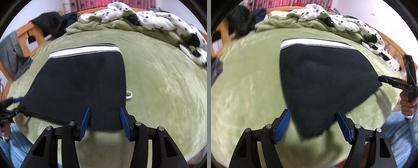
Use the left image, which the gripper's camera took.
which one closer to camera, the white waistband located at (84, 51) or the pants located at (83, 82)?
pants
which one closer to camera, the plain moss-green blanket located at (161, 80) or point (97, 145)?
point (97, 145)
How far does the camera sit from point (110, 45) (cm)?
22.2
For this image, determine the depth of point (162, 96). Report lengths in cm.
17.0
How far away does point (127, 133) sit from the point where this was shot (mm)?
73
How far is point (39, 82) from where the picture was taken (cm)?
19.4
